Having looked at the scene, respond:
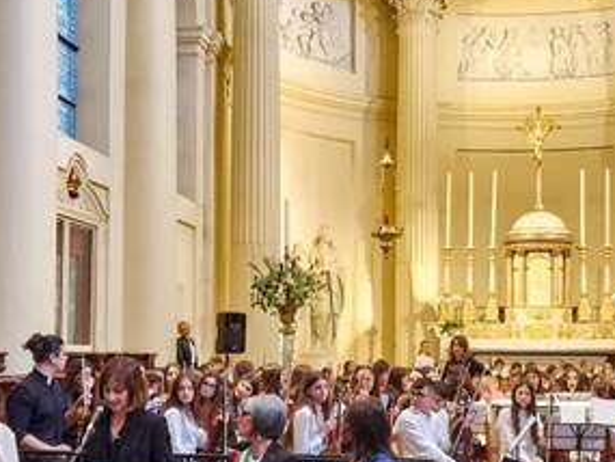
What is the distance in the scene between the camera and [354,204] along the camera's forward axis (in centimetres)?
2598

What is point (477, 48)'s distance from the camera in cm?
2716

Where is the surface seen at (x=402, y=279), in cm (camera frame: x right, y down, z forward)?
(189, 97, 2518)

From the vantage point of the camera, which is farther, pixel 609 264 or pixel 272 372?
pixel 609 264

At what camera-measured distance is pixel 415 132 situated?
82.8 ft

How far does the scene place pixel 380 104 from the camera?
2657cm

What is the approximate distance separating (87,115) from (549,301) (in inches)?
400

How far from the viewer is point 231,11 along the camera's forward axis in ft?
74.7

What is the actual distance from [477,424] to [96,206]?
692 centimetres

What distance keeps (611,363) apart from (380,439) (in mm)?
16911

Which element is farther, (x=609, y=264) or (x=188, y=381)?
(x=609, y=264)

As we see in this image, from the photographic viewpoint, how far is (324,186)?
2562 centimetres

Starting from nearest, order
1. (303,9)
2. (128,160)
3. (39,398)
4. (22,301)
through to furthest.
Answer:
(39,398), (22,301), (128,160), (303,9)

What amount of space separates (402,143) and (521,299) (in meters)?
4.05

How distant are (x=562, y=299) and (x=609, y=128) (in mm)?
4690

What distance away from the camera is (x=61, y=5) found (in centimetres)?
1683

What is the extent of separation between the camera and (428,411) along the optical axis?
9.24 meters

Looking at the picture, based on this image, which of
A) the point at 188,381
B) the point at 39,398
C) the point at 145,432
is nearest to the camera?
the point at 145,432

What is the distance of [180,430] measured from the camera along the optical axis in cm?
1033

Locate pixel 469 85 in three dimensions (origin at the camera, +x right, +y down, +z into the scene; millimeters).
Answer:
(3449, -3096, 27077)

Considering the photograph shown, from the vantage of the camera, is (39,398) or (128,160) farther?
(128,160)

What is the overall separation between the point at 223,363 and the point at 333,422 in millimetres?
4708

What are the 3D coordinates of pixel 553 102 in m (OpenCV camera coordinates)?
(5.22, -2.72, 26.88)
